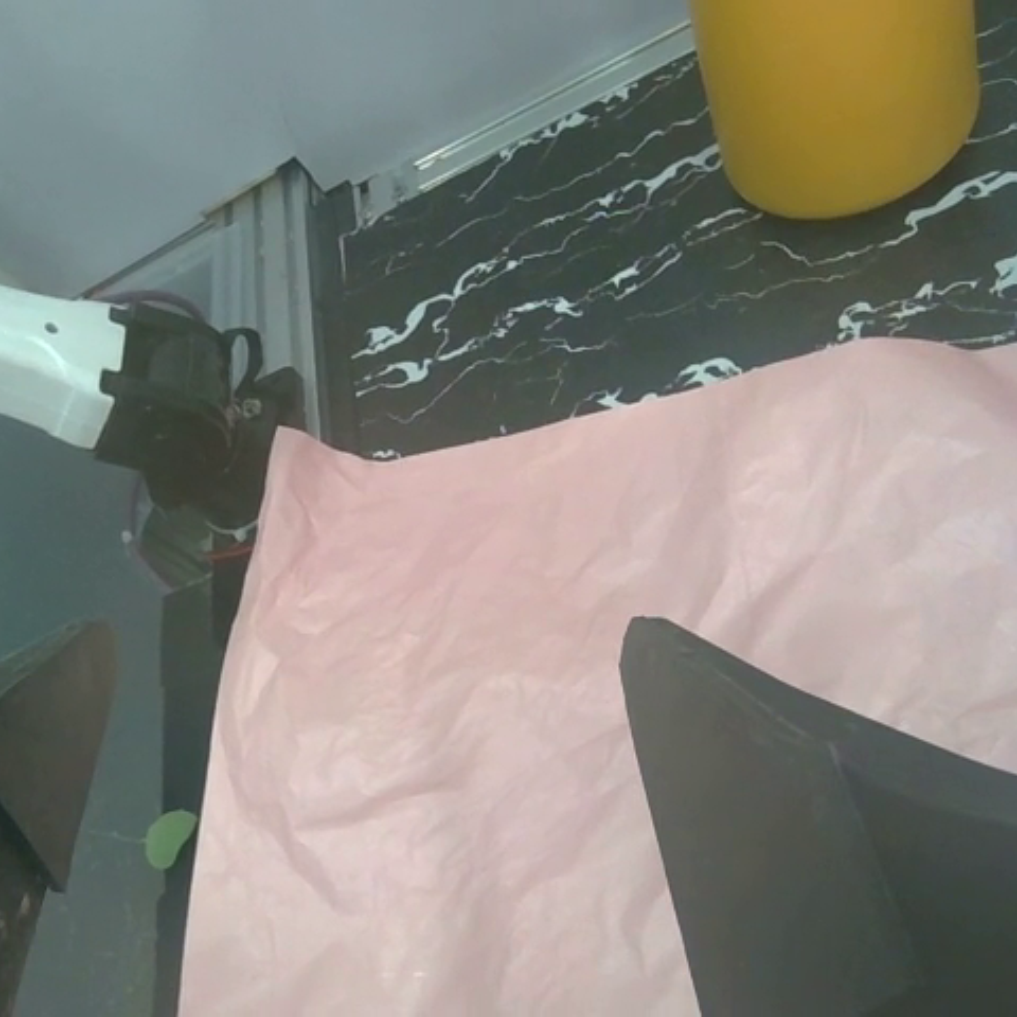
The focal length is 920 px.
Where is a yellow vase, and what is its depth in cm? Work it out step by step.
Pixel: (835, 75)
Edges: (710, 109), (975, 109)
Apparent span = 975 - 710 = 265 px
Physical span: about 12.1 cm
Distance from the camera = focal length * physical span / apparent span = 920 * 12.1 / 265 = 42.0 cm
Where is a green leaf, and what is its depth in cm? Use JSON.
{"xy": [168, 835], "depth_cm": 50.7}
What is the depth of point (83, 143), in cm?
72.1
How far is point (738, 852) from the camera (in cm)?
10.2
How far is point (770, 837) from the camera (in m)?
0.094
